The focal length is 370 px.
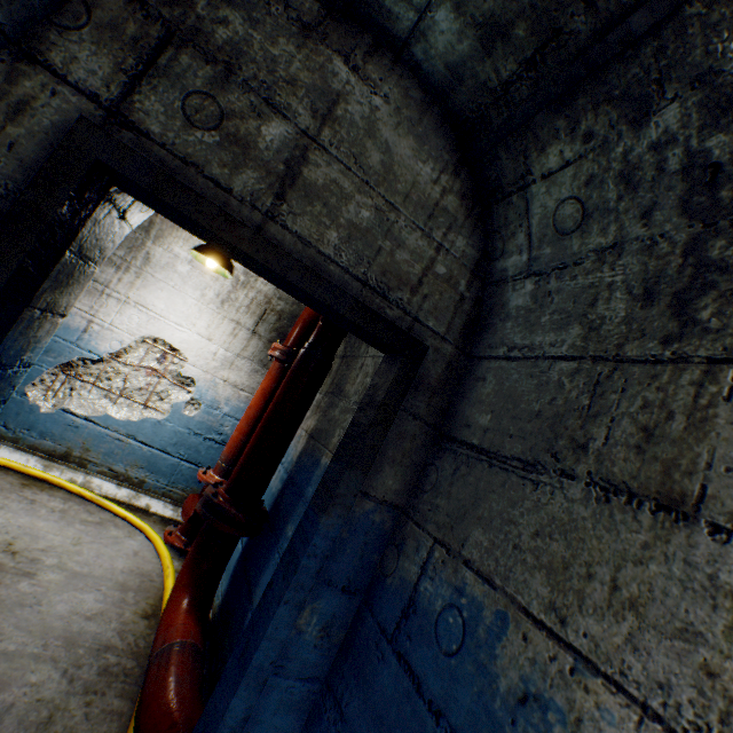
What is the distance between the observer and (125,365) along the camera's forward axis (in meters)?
3.92

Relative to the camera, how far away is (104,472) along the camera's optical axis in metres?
3.87

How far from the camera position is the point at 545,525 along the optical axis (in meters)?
0.92

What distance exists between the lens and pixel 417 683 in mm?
998

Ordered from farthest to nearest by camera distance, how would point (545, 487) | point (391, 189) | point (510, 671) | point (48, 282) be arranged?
point (48, 282)
point (391, 189)
point (545, 487)
point (510, 671)

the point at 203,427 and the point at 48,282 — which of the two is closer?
the point at 48,282

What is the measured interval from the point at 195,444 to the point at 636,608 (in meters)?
4.30

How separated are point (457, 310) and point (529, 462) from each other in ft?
2.22

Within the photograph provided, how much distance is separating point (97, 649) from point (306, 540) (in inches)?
74.4

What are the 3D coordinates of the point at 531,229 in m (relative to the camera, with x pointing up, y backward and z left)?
(0.49, -1.32, -0.60)

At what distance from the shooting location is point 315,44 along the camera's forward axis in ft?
4.10

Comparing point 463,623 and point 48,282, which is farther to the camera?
point 48,282

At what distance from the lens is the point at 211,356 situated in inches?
167

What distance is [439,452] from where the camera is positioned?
1407mm

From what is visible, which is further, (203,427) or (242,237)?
(203,427)

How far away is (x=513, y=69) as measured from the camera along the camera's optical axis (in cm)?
116

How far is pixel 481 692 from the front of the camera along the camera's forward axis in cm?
85

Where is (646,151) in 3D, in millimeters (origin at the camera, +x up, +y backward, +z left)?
(563, -960, -734)

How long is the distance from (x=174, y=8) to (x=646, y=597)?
6.22 feet

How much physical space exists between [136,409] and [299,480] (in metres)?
2.52

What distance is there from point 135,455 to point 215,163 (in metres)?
3.83

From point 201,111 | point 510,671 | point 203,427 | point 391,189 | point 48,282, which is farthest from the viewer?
point 203,427

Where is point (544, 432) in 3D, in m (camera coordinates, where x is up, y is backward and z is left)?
(-0.19, -1.06, -0.51)
